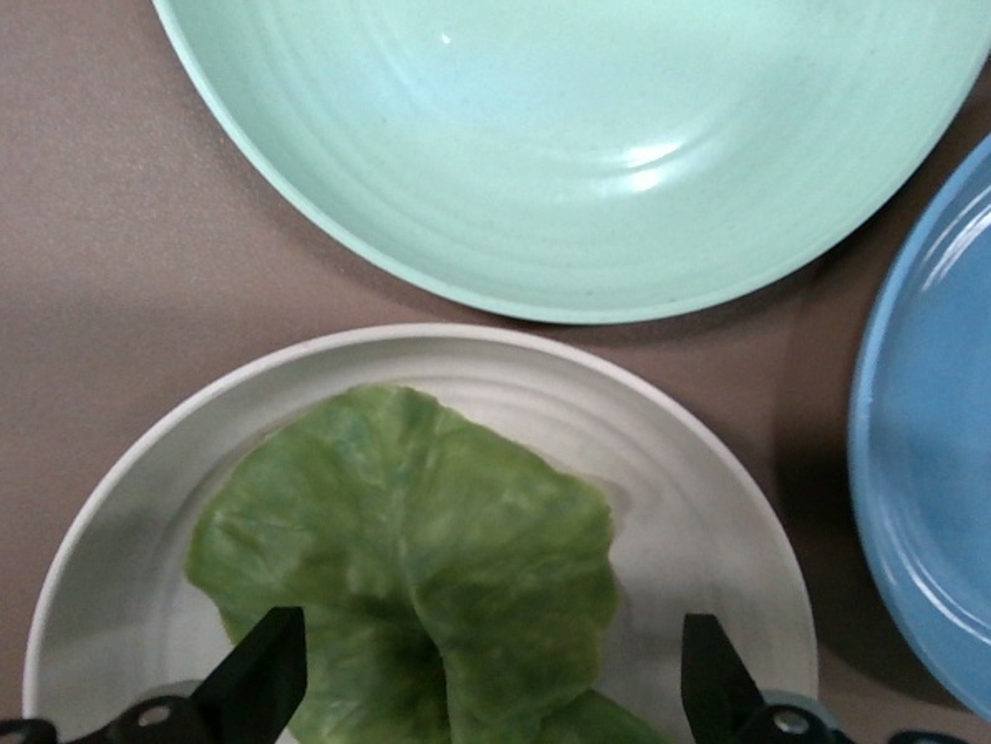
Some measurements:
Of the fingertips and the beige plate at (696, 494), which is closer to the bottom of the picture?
The fingertips are nearer the bottom of the picture than the beige plate at (696, 494).
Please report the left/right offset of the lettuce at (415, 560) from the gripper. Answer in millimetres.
Around 20 millimetres to the left.
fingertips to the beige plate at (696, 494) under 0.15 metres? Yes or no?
Yes
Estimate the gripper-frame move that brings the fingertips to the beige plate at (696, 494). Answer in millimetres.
Move 52 millimetres to the right, 38 millimetres up and 7 millimetres forward.
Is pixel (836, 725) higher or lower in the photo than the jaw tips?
In the photo, pixel (836, 725) appears lower than the jaw tips.
